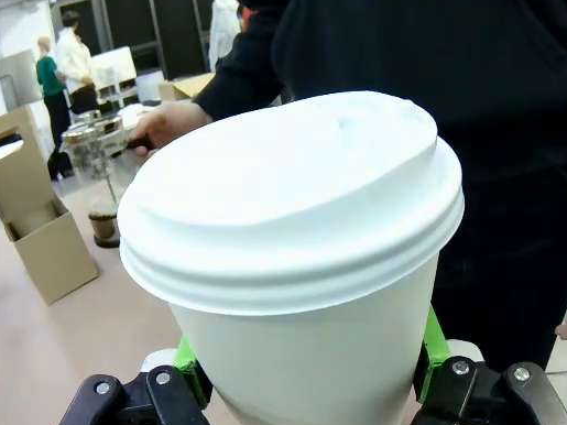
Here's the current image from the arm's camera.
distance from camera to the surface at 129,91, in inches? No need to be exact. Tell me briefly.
Along the camera's viewing axis, the surface at 129,91 is 183 inches out.
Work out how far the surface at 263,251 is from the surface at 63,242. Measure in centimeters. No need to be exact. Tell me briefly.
The surface at 63,242 lies at a distance from the surface at 263,251 of about 44 centimeters.
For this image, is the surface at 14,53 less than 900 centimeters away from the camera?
yes
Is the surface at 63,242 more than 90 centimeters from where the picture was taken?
no
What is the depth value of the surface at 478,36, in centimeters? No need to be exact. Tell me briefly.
In this image, the depth of the surface at 478,36 is roughly 25 centimeters.
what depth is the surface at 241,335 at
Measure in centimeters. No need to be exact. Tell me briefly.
From where the picture was taken, the surface at 241,335 is about 8 centimeters away.
